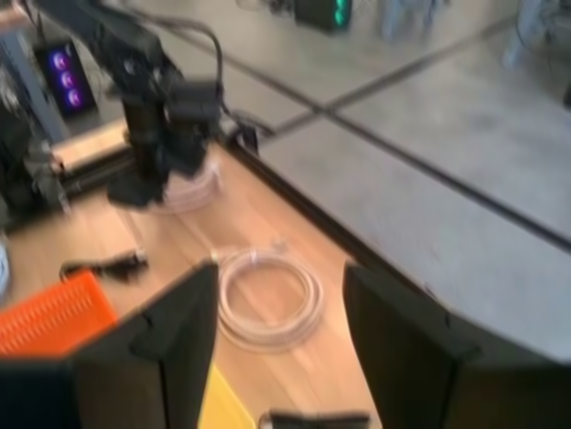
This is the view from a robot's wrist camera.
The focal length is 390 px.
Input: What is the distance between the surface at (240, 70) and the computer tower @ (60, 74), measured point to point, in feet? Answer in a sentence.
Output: Measured in 3D, the distance from the surface at (240, 70) to the computer tower @ (60, 74) is 4.1 ft.
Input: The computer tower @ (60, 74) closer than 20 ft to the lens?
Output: Yes
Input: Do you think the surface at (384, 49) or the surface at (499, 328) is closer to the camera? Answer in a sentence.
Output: Comparing how far the surface at (384, 49) and the surface at (499, 328) are from the camera, the nearer is the surface at (499, 328).
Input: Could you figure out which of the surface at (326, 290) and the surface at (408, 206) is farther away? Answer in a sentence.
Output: From the camera's viewpoint, the farther of the surface at (326, 290) and the surface at (408, 206) is the surface at (408, 206).
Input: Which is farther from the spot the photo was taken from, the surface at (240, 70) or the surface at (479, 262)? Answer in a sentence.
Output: Of the surface at (240, 70) and the surface at (479, 262), the camera is farther from the surface at (240, 70).
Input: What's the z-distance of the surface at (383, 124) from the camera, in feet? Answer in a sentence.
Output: The surface at (383, 124) sits 7.7 ft from the camera.
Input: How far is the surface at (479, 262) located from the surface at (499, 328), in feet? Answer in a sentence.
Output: The distance separating the surface at (479, 262) and the surface at (499, 328) is roughly 1.0 ft.
